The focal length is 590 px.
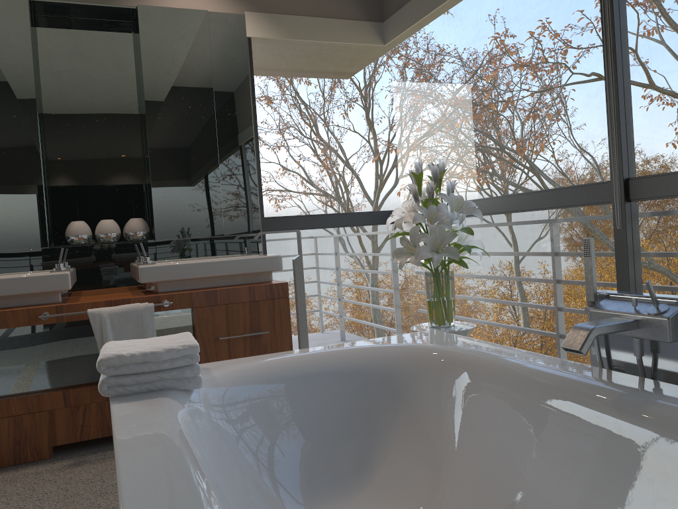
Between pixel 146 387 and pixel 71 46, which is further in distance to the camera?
pixel 71 46

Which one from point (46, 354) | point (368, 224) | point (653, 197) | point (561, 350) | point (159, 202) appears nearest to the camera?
point (653, 197)

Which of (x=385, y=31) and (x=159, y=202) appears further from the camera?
(x=385, y=31)

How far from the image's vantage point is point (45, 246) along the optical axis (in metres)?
3.12

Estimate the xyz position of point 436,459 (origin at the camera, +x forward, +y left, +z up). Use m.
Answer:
(1.96, -0.33, -0.70)

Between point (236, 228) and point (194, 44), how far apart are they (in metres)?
1.10

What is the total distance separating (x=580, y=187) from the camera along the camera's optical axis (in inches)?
98.4

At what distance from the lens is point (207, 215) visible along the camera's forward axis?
136 inches

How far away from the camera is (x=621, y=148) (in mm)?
2269

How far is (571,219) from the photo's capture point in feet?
19.6

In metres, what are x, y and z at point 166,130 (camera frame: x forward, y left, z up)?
(3.36, 0.99, 0.67)

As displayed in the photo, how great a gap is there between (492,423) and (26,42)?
117 inches

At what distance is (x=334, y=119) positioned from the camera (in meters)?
6.46

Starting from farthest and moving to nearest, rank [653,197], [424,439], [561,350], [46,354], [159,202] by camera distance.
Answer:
[561,350] > [159,202] > [46,354] > [653,197] > [424,439]

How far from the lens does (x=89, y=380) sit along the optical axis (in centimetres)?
283

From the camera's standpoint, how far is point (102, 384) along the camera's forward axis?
68.4 inches

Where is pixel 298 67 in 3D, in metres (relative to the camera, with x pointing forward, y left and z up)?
(9.63, 0.66, 2.96)

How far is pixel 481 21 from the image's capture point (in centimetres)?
520

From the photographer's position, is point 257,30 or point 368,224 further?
point 368,224

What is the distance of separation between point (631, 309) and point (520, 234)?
3.25 m

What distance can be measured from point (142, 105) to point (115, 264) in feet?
3.17

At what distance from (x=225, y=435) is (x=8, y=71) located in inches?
92.9

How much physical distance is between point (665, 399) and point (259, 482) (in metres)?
1.19
